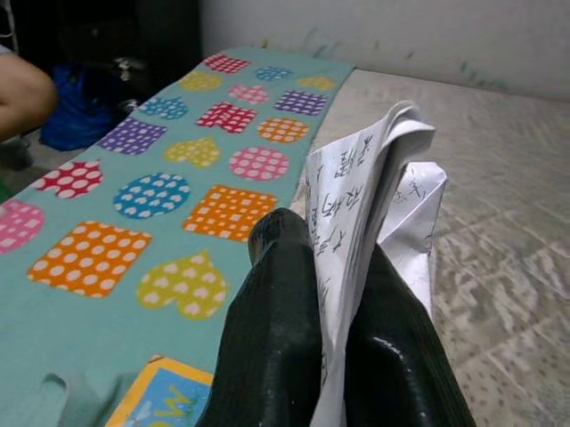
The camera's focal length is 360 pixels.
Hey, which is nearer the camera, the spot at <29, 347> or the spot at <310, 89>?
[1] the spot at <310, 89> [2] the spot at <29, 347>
2
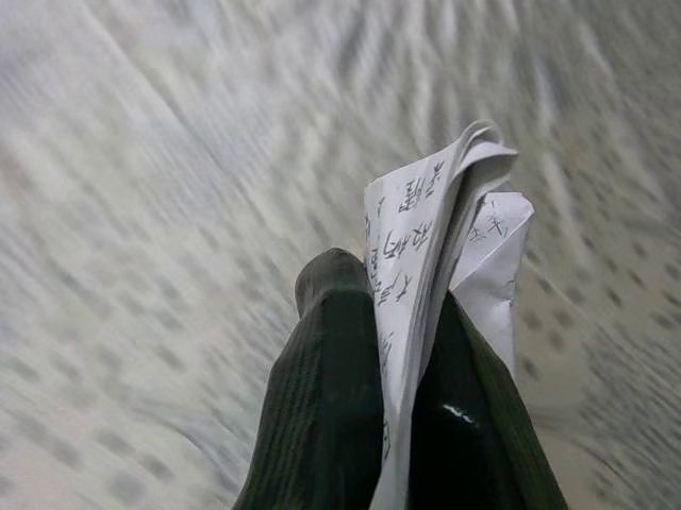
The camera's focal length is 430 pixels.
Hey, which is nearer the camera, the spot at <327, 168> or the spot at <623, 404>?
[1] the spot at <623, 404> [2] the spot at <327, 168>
1
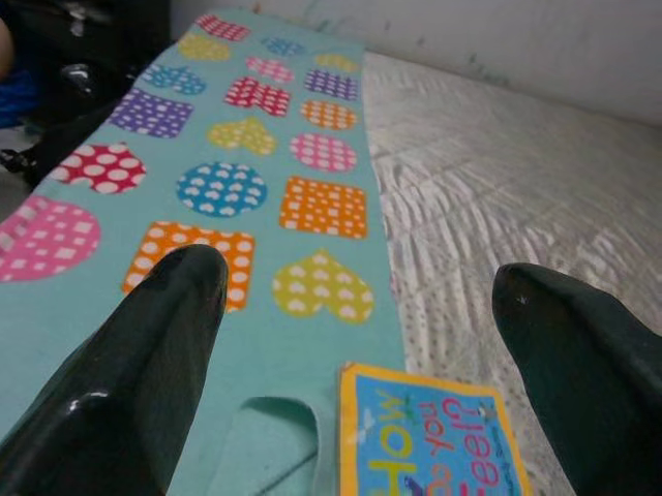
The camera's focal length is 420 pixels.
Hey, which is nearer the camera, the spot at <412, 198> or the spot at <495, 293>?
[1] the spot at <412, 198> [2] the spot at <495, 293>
2
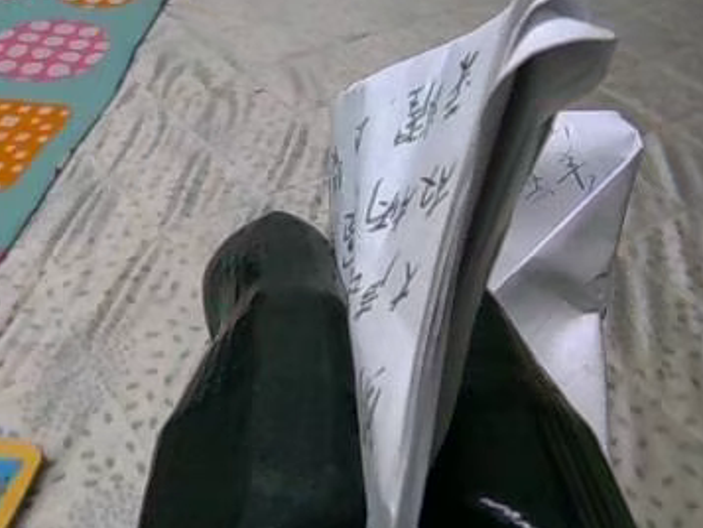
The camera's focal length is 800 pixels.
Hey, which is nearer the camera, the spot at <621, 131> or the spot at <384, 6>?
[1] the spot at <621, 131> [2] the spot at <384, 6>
1
